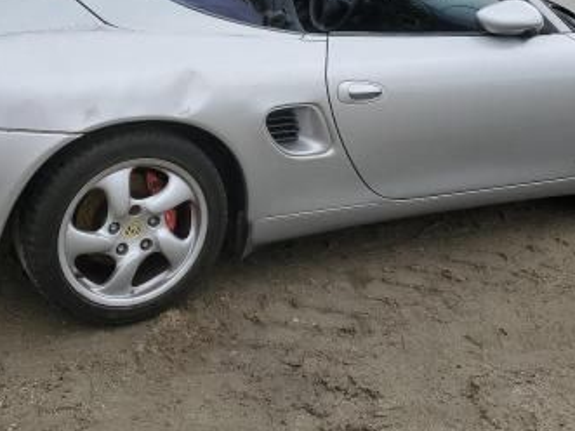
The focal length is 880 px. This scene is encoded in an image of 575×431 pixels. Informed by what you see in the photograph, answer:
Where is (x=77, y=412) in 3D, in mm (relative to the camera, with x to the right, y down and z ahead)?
(-576, 538, 2445)

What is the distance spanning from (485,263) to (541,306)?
331 millimetres

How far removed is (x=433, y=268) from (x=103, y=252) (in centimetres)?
138

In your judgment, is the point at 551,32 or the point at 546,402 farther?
the point at 551,32

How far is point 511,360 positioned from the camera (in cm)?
293

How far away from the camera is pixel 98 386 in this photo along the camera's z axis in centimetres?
256

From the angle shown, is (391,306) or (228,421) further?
(391,306)

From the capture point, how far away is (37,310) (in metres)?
2.86

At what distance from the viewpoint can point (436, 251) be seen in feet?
11.8

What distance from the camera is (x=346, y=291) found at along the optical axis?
10.6 ft

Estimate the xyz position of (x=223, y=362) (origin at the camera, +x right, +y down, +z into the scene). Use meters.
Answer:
(-0.20, 0.45, 2.74)

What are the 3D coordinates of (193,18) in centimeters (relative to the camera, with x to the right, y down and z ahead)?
(-31, -64, 283)

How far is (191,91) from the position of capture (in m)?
2.62

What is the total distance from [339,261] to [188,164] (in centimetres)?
97

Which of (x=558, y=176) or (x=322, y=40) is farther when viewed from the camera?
(x=558, y=176)

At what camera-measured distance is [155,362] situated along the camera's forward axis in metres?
2.69

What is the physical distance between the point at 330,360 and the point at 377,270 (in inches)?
26.3

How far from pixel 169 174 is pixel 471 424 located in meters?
1.15

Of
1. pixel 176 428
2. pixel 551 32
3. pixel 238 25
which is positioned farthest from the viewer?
pixel 551 32

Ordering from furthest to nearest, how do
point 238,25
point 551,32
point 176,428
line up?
point 551,32, point 238,25, point 176,428

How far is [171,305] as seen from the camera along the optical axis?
9.48 ft

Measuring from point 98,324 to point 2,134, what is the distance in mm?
710

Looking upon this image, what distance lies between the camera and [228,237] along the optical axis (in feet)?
10.2
